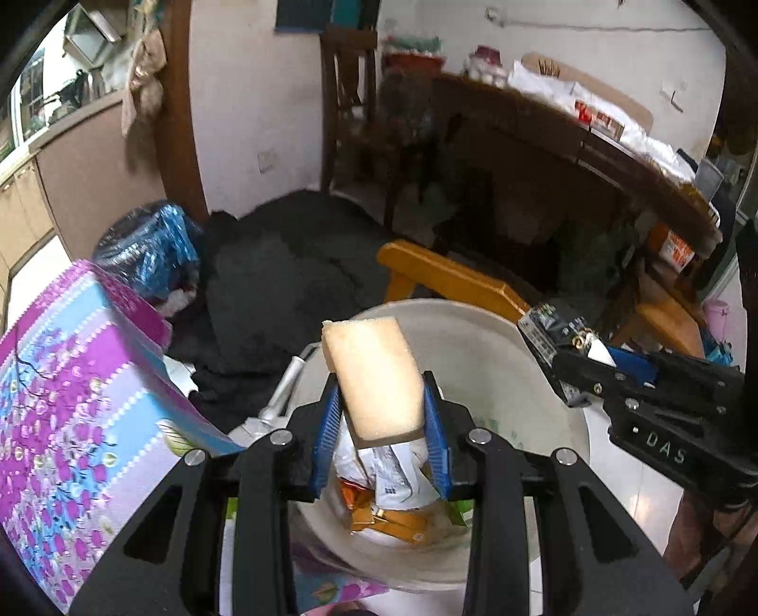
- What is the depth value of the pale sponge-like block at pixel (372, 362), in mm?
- 107 millimeters.
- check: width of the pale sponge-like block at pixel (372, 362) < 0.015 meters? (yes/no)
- No.
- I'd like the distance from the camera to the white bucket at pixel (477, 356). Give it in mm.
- 297 millimeters.
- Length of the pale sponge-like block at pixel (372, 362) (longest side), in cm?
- 5.2 centimeters.
